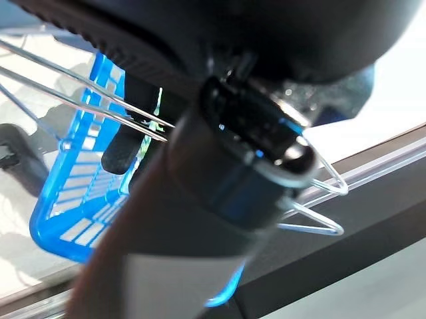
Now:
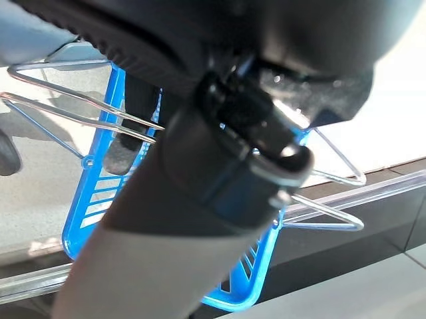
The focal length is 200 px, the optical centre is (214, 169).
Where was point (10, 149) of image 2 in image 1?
[43, 165]
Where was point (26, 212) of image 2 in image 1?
hidden
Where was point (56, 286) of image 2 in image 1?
hidden
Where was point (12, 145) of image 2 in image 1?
[44, 160]
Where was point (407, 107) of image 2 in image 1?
out of view
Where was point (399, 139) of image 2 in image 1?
out of view
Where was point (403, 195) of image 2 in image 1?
out of view
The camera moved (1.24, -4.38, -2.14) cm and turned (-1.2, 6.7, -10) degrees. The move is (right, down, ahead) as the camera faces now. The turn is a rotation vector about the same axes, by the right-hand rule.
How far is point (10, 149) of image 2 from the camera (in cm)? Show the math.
In image 1: (43, 165)
Lens distortion: small
Without the rotation = (43, 165) rotated by (1.2, -6.7, 10) degrees = (2, 125)
Disparity in y = 125 − 149 = -24 px
Pixels from centre = 125 − 169 = -44 px
Depth = (focal length × move down − pixels from centre × move ahead) ÷ disparity = (200 × (-4.38) − (-44) × (-2.14)) ÷ (-24) = (-876 − 94.16) ÷ (-24) = -970.16 ÷ (-24) = 40.4 cm
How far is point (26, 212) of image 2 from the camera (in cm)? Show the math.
In image 1: hidden, so can't triangulate
Depth by eye ≈ 44.6 cm
